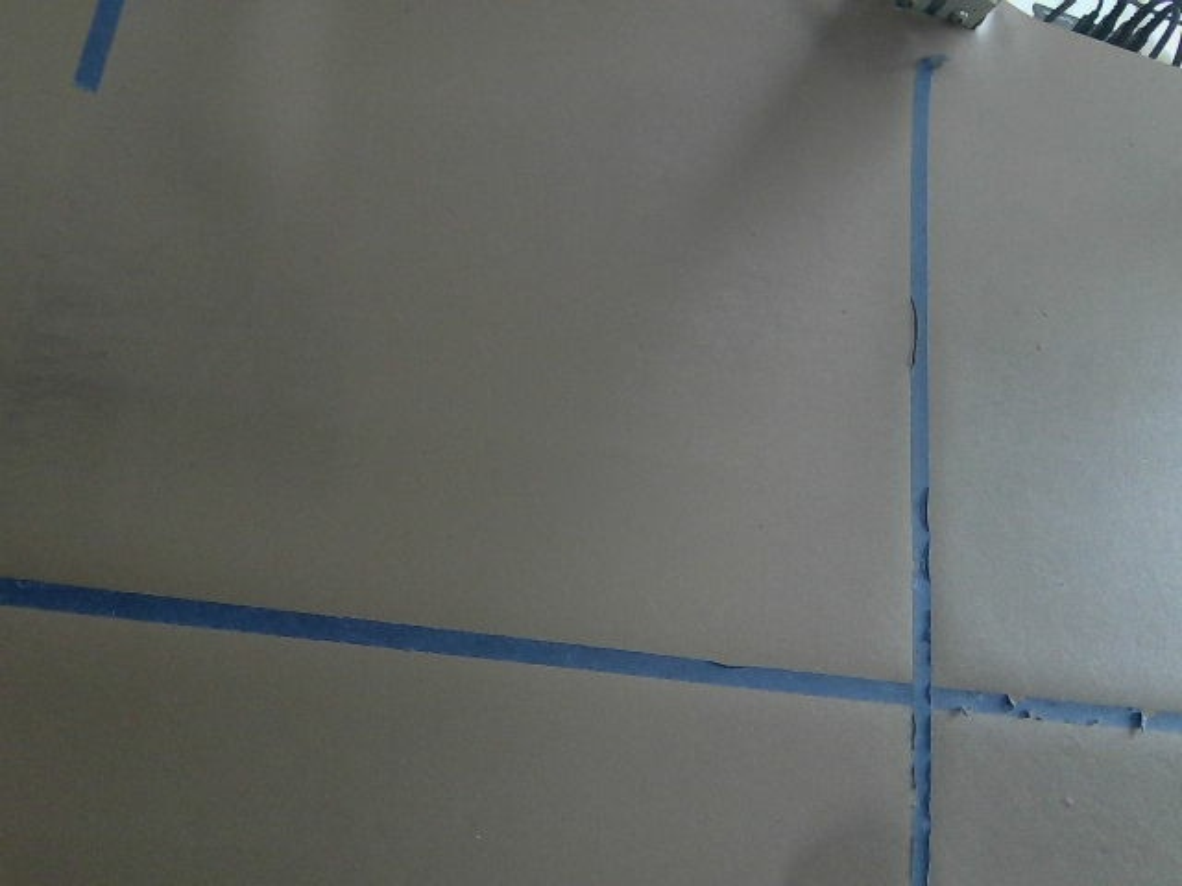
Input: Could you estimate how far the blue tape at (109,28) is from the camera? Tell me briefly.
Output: Maybe 36.5 cm.
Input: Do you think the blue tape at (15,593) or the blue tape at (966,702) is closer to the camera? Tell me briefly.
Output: The closer one is the blue tape at (15,593).
